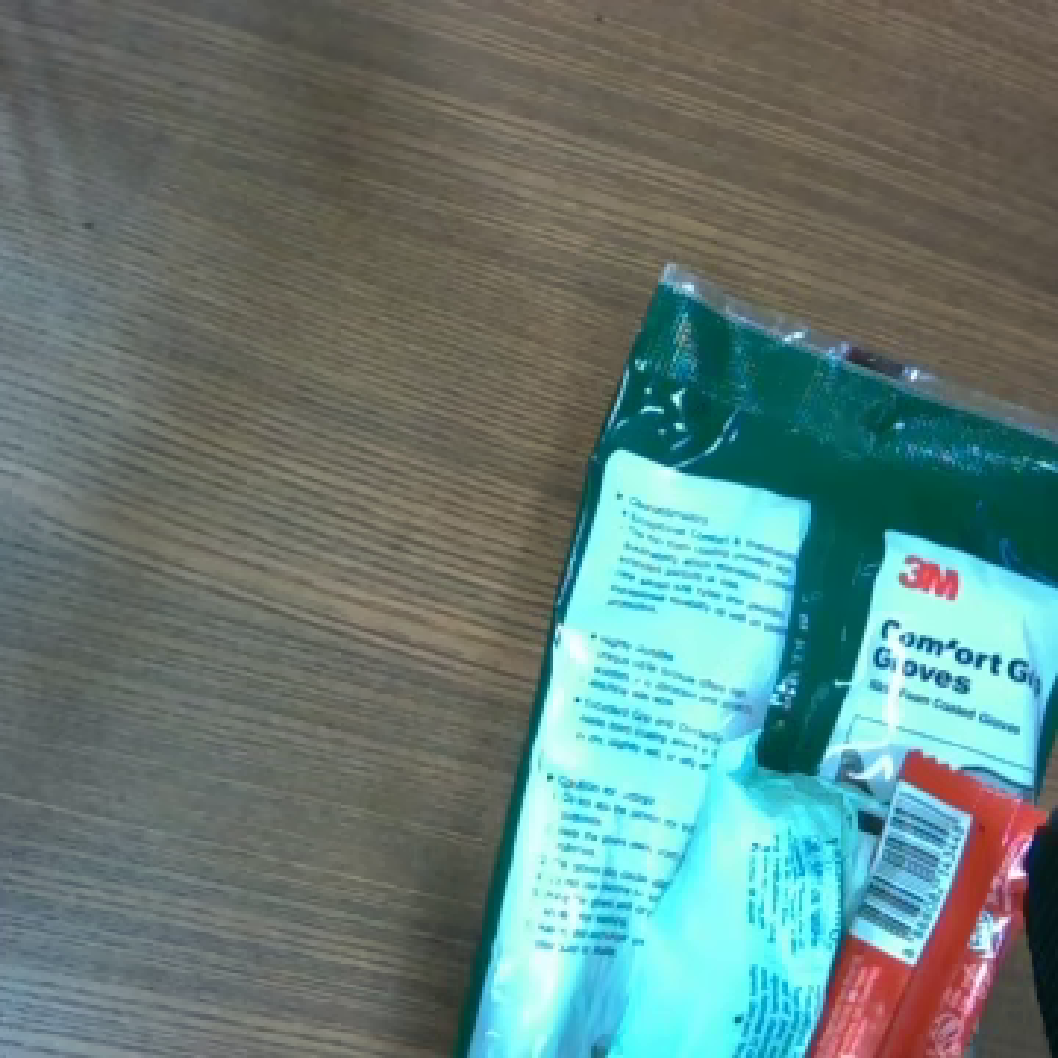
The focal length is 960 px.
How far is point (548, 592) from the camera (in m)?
0.23
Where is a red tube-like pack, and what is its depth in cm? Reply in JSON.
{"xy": [930, 936], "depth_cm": 18.6}
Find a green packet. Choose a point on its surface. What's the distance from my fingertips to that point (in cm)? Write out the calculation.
Where the fingertips would meet: at (523, 867), depth ~ 9.5 cm
Green packet: at (827, 592), depth ~ 22.9 cm
Forward = object depth - fingertip depth = 22.9 - 9.5 = 13.4 cm
Right of the fingertips ~ 7.1 cm
Down from the fingertips ~ -1.9 cm
Distance = sqrt(forward**2 + right**2 + down**2) = sqrt(13.4**2 + 7.1**2 + (-1.9)**2) = 15.3 cm
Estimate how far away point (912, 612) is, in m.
0.23
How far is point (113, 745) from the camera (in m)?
0.21
